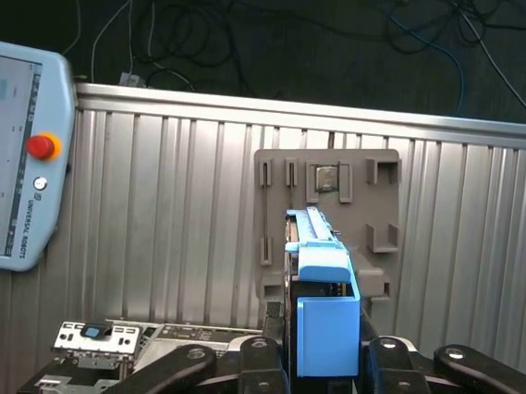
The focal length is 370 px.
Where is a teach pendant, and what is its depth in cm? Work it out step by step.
Position in the image: (28, 163)
Edges: (37, 49), (37, 262)
Size in pixels = 262 - 49 = 213 px
Real size ≈ 28.4 cm
Depth = focal length · real size / size in pixels = 370 · 28.4 / 213 = 49.3 cm
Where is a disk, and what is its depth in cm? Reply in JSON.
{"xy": [325, 315], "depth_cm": 11.7}
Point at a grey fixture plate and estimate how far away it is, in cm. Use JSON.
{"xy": [329, 200], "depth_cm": 52.1}
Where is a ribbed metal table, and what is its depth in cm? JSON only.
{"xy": [166, 217], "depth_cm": 52.1}
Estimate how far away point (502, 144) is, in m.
0.535
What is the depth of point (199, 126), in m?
0.517
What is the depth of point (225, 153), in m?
0.520
